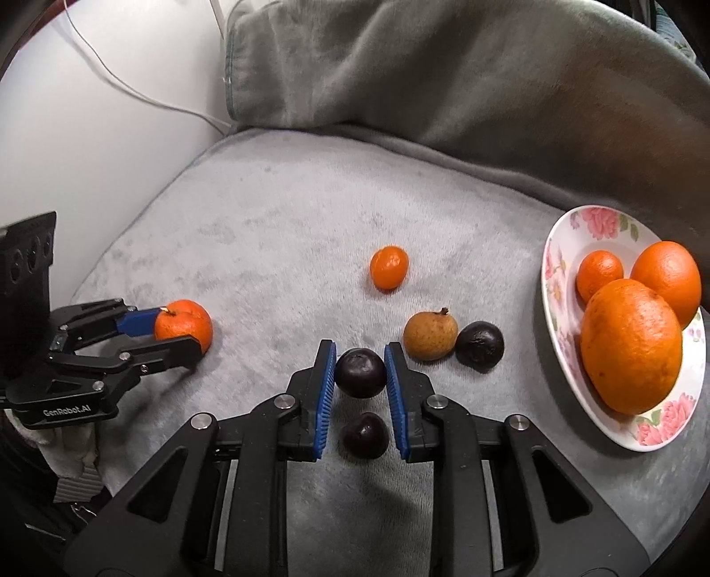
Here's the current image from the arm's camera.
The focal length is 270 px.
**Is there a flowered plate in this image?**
Yes.

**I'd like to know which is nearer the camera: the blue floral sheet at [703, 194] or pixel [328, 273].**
I don't see a blue floral sheet.

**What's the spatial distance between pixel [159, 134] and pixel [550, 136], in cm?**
As the crow flies, pixel [159, 134] to pixel [550, 136] is 47.0 centimetres.

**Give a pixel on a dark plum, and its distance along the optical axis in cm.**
[360, 372], 10.6 centimetres

